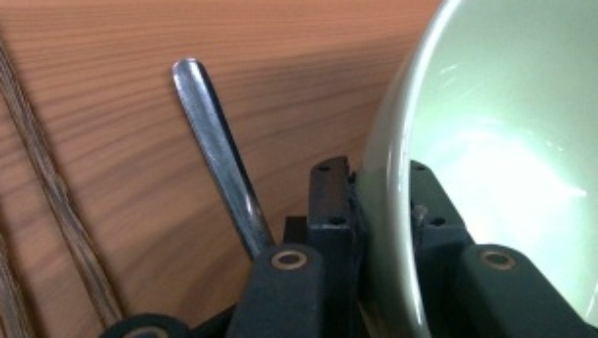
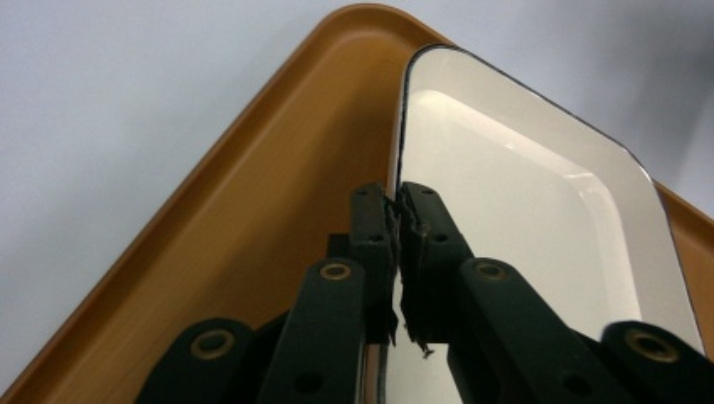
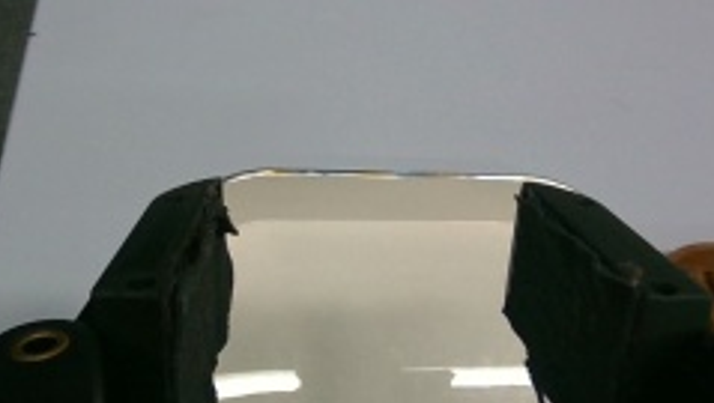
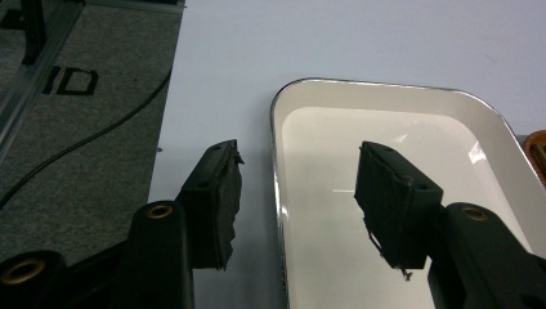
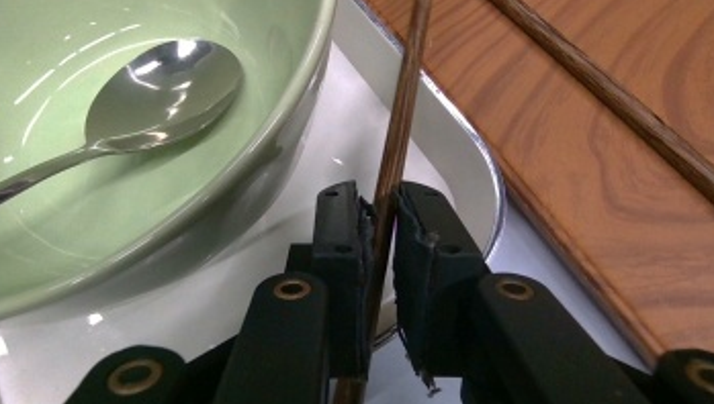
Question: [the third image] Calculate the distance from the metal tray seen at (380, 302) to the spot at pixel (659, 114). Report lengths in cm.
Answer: About 17.6 cm.

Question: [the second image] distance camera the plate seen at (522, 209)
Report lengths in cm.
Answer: About 17.4 cm.

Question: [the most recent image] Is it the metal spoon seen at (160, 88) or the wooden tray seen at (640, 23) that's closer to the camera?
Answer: The metal spoon.

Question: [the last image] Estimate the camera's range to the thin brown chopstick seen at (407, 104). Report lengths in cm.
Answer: About 12.8 cm.

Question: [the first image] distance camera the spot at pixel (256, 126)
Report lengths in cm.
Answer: About 13.1 cm.

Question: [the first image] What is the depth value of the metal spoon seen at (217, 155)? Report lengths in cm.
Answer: About 12.4 cm.

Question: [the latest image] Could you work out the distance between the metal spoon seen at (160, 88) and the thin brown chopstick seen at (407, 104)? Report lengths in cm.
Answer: About 7.0 cm.

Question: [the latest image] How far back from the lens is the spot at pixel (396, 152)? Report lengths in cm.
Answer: About 12.5 cm.

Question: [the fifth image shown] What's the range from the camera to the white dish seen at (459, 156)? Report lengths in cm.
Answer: About 12.3 cm.

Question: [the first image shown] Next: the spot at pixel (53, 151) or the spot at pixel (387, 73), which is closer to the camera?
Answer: The spot at pixel (53, 151).

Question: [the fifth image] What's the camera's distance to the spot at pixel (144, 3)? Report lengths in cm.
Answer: About 13.2 cm.

